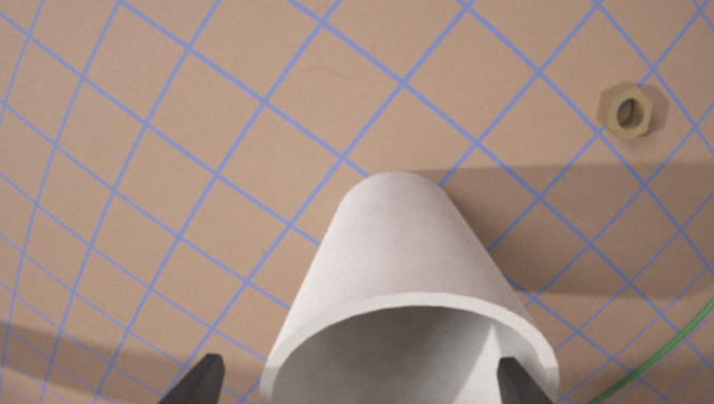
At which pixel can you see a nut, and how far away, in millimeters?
[635, 117], 155 millimeters

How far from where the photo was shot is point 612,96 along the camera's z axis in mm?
147

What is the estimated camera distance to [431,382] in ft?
0.461

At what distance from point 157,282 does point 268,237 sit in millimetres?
64

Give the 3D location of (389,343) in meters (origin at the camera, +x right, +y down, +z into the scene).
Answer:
(0.011, 0.051, 0.158)

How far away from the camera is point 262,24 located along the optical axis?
15.3 cm

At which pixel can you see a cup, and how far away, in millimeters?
(404,355), 153 millimeters

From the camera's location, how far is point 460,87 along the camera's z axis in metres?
0.160

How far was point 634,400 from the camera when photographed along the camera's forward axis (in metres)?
0.228

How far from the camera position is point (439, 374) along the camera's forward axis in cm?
14.2

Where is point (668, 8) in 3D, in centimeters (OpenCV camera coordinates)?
(12.3, -7.9, 14.0)

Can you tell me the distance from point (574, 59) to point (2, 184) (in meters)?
0.267

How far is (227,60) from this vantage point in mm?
159

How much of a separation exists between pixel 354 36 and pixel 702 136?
0.515ft

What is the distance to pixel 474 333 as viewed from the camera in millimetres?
142
